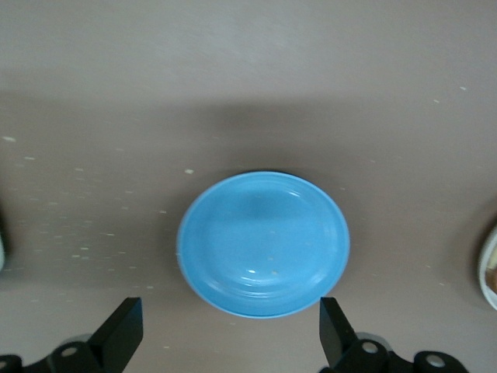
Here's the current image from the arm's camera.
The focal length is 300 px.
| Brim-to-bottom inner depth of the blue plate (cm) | 1.9 centimetres |
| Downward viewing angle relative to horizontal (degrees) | 70 deg |
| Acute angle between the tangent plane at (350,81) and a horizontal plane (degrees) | 0 deg |
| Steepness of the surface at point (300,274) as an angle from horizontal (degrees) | 8 deg |
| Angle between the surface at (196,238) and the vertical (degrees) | 67 deg |
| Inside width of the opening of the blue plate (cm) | 19.2 centimetres |
